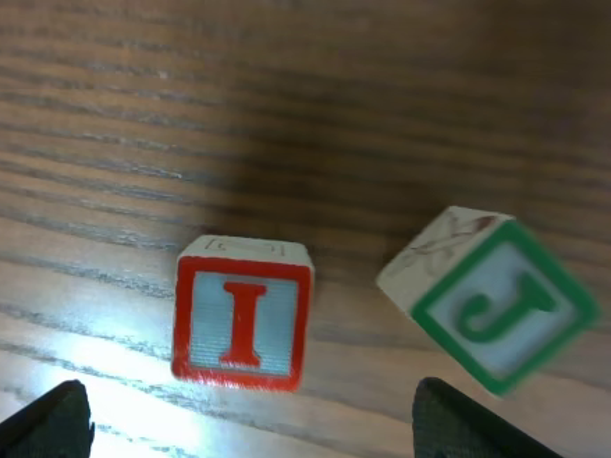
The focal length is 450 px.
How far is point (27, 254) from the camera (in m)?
0.132
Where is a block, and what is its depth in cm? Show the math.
Pixel: (476, 280)
Edge pixels: (424, 230), (551, 357)
Size in the image = √((551 - 424)² + (357 - 230)²) = 180 px
True size ≈ 4.1 cm
Distance from the camera = focal length · true size / size in the image = 450 · 4.1 / 180 = 10.2 cm
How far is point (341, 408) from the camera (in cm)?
13.5
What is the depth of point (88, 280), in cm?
13.2
